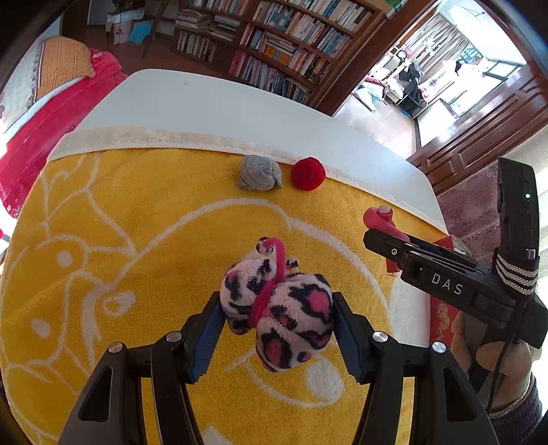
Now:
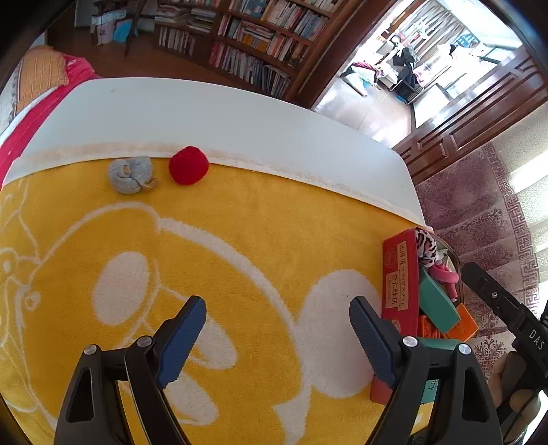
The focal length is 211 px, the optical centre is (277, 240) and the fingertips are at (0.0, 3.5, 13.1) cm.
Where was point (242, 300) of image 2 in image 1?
[358, 288]
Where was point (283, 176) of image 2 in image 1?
[367, 191]
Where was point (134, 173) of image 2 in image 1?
[275, 172]
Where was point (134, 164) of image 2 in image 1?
[271, 163]
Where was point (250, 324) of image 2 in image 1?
[364, 307]
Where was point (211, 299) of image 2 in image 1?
[339, 288]
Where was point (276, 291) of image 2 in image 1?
[376, 281]
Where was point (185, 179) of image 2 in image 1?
[308, 186]
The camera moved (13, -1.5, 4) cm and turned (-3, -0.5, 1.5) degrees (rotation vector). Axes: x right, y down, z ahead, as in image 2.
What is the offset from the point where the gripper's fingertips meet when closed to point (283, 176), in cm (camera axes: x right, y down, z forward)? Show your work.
Same point in image 1: (367, 191)
Lens distortion: too large to triangulate
Depth by eye ≈ 24.9 cm
Right of the camera ≈ 0.7 cm
Down from the camera ≈ -7.9 cm
Offset = (right, down, depth) − fingertips = (0.7, -7.9, 24.9) − (0.0, 3.5, 13.1) = (0.7, -11.4, 11.8) cm
Would closing now pinch that exact spot? no
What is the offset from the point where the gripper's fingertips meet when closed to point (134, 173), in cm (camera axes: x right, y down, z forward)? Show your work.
Same point in image 1: (275, 172)
Lens distortion: too large to triangulate
Depth by eye ≈ 15.6 cm
Right of the camera ≈ -13.3 cm
Down from the camera ≈ -6.2 cm
Offset = (right, down, depth) − fingertips = (-13.3, -6.2, 15.6) − (0.0, 3.5, 13.1) = (-13.3, -9.7, 2.5) cm
Would closing now pinch that exact spot? no
